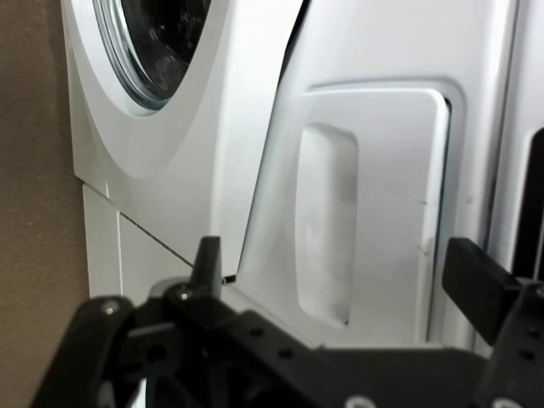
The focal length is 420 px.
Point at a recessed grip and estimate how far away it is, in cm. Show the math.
Location: (326, 227)
Endpoints: (321, 321), (329, 127)
Apparent span = sqrt((329 - 321)**2 + (321 - 127)**2) = 194 px
True span ~ 11.1 cm
Depth = focal length * true span / apparent span = 420 * 11.1 / 194 = 24.0 cm
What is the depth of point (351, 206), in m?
0.216
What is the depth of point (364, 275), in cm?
20.6
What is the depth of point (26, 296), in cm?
82.0
